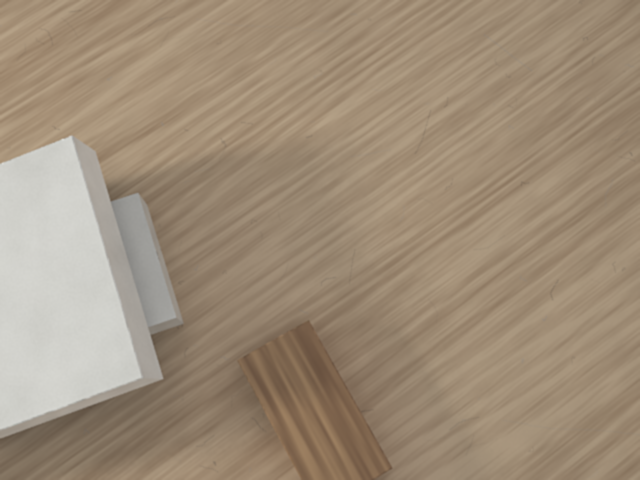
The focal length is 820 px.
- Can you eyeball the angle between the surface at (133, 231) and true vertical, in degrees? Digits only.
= 90
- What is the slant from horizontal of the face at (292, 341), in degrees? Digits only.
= 0
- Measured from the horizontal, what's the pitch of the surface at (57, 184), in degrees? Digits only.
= 9
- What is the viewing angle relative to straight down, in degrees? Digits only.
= 13
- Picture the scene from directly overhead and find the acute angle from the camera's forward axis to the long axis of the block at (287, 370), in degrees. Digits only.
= 30
